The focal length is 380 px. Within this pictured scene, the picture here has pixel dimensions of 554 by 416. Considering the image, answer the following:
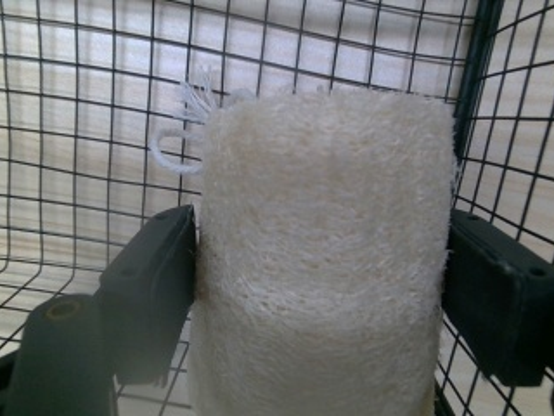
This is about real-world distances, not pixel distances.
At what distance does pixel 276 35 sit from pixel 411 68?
4.7 centimetres

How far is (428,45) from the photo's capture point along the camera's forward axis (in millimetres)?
125

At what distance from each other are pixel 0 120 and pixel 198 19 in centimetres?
8.2

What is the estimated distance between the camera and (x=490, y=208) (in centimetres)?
13.7

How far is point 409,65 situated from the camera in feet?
0.42

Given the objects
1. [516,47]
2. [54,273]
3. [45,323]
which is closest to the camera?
[45,323]

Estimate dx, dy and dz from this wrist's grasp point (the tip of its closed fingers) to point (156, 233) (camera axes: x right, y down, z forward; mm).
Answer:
(-36, -3, -29)

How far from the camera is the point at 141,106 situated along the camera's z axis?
5.27 inches

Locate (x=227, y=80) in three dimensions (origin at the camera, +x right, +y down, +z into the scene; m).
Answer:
(-0.017, -0.044, 0.130)

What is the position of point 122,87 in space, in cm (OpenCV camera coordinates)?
(-5.5, -4.3, 13.3)

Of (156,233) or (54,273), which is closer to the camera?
(156,233)

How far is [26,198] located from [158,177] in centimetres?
5.2

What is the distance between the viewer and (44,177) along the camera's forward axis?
0.14 m

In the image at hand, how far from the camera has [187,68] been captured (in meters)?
0.13

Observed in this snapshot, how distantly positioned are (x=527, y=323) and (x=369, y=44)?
9.7 cm

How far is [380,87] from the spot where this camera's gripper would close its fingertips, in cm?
5.8

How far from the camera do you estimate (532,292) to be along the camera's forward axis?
0.06m

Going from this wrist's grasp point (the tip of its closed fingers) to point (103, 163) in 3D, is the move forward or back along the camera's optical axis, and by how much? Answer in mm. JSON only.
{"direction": "forward", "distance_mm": 27}

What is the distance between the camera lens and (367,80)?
0.421 feet

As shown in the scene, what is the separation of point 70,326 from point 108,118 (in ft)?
0.31

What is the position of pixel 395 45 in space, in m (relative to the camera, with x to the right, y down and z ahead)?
(0.040, -0.054, 0.126)

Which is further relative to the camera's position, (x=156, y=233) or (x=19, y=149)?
(x=19, y=149)

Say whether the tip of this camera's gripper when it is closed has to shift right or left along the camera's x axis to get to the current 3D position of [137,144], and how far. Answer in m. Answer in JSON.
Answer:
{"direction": "left", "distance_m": 0.060}

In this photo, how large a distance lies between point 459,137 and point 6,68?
0.16m

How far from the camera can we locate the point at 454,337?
0.482 feet

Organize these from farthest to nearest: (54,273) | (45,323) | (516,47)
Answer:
(54,273)
(516,47)
(45,323)

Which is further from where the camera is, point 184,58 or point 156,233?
point 184,58
